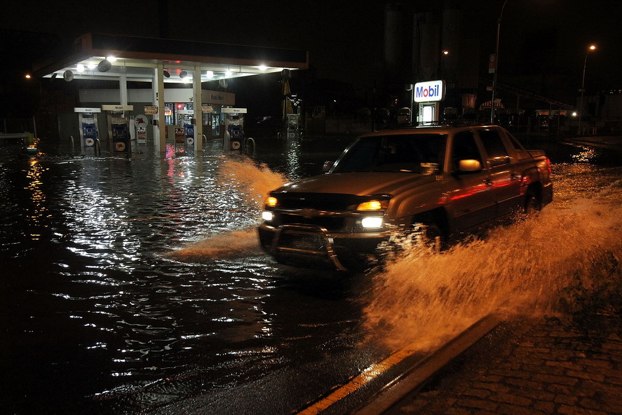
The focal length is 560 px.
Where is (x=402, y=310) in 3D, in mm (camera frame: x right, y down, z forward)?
(865, 973, 5270)

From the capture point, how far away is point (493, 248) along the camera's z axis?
7.01 m

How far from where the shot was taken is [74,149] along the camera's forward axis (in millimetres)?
31141

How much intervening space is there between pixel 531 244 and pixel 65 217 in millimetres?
8097

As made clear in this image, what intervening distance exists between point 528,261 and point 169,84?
5194cm

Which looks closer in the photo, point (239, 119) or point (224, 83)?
point (239, 119)

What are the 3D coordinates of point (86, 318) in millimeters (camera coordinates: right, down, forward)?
(-2107, 1036, 5215)

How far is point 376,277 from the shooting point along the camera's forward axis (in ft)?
20.2

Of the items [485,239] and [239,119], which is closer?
[485,239]

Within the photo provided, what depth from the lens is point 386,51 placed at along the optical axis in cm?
6969

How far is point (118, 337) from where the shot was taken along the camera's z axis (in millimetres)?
4773

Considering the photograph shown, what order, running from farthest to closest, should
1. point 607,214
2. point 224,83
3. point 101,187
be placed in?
point 224,83
point 101,187
point 607,214

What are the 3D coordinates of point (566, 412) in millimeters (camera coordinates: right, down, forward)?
(1494, 1201, 3262)

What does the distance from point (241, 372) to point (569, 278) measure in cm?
388

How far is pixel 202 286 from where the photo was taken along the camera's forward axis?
621 centimetres

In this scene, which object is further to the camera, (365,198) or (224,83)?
(224,83)

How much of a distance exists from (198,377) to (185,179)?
508 inches

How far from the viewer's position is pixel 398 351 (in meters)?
4.32

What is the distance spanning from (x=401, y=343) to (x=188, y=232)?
5.37 m

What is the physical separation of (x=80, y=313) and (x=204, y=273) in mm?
1686

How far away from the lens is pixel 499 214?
7.57m

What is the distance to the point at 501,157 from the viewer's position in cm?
793

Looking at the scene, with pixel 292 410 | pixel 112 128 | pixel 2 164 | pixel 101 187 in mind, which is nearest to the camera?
pixel 292 410
